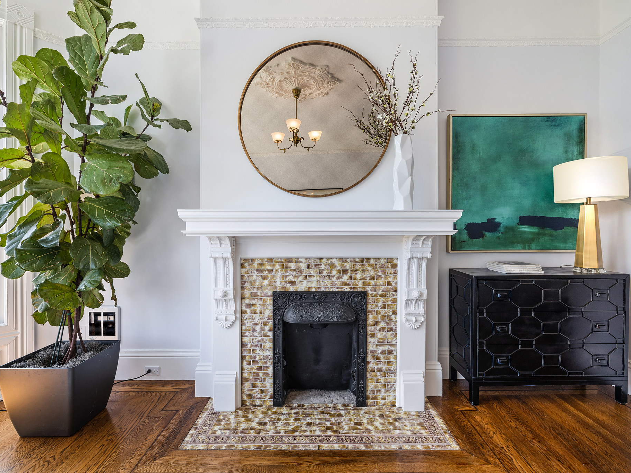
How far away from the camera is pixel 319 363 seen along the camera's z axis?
7.23 ft

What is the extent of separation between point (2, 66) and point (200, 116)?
139cm

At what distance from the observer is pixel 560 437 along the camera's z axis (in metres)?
1.74

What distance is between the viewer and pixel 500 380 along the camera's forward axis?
2046 millimetres

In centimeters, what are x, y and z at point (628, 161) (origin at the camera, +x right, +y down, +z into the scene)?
(218, -52, 221)

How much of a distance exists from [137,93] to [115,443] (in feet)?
7.59

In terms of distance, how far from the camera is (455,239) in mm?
2410

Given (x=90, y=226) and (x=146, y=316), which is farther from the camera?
(x=146, y=316)

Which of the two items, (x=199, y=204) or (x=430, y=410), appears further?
(x=199, y=204)

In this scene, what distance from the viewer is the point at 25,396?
5.68 feet

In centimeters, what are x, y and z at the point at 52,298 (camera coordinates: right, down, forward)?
(-138, 33, 169)

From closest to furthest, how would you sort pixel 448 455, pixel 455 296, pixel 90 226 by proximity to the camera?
pixel 448 455 < pixel 90 226 < pixel 455 296

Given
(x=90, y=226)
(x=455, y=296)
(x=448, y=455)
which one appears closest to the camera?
(x=448, y=455)

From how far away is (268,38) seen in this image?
2114 millimetres

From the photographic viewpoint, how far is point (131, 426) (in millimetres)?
1858

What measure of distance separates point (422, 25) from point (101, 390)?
3060 millimetres

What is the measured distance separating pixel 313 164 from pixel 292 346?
1.24 m

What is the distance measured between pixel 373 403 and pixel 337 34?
2.43 meters

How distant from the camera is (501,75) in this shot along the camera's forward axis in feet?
7.94

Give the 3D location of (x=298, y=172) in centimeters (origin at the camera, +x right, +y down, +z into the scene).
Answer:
(-11, -43, 211)

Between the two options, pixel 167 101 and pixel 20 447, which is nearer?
pixel 20 447

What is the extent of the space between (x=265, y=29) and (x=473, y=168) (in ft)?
5.80

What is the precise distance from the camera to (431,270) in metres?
2.25
